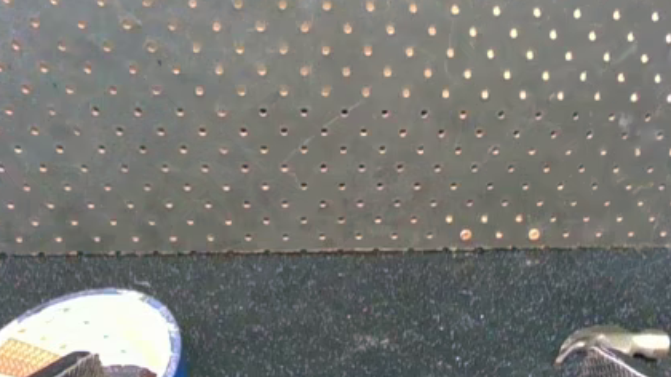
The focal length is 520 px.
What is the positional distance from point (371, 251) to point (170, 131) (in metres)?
0.16

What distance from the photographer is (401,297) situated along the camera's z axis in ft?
1.10

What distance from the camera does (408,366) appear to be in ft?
0.94

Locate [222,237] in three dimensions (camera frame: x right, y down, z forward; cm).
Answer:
(-7.8, 3.4, 36.4)

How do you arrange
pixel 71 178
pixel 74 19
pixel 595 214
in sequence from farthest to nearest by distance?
1. pixel 595 214
2. pixel 71 178
3. pixel 74 19

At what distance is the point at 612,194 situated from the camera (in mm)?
363

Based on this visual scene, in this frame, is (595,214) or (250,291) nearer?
(250,291)

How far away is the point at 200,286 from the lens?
34.0 centimetres

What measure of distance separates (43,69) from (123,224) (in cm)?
10.9

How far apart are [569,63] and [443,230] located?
136mm

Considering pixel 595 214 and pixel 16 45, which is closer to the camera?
pixel 16 45

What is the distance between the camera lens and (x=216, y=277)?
1.142 ft

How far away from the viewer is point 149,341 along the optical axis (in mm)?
262

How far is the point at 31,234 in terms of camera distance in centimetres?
35.7

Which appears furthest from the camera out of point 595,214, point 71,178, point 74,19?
point 595,214

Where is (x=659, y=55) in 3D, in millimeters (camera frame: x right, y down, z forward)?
(203, -83, 323)

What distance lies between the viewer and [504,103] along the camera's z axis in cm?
33.2

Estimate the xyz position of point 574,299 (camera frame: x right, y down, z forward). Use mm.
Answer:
(155, 72, 335)

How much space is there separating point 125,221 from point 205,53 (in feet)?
0.42

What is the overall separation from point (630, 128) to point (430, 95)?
0.14 m

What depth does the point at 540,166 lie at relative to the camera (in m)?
0.35

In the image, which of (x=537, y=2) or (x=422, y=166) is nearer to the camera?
(x=537, y=2)

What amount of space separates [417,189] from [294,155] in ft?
0.28
